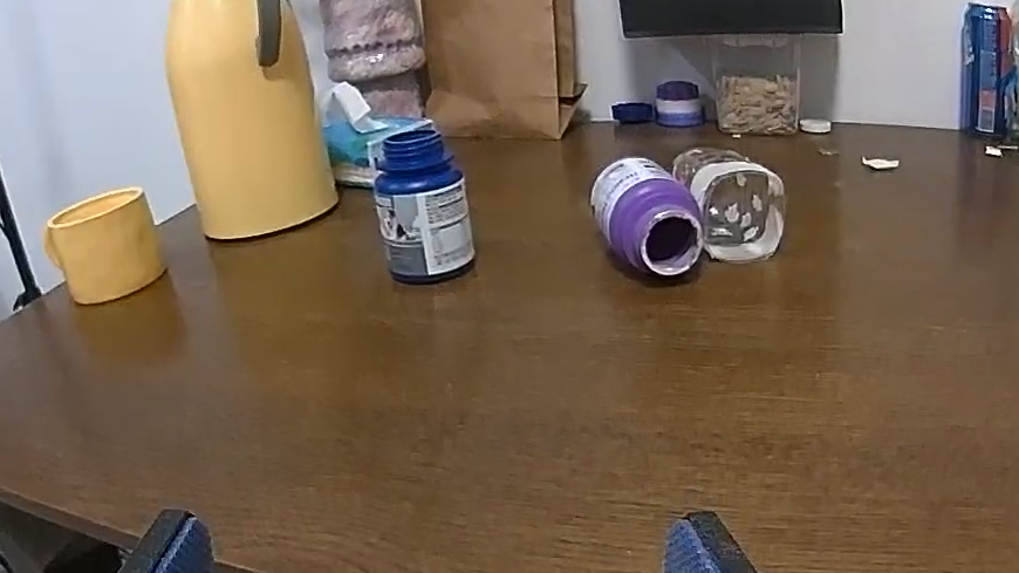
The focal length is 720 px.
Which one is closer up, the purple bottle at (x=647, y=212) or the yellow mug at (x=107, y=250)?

purple bottle

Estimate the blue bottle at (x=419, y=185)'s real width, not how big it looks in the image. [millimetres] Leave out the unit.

59

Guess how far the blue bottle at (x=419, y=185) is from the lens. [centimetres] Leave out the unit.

46.6

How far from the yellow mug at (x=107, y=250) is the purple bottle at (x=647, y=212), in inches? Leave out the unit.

16.6

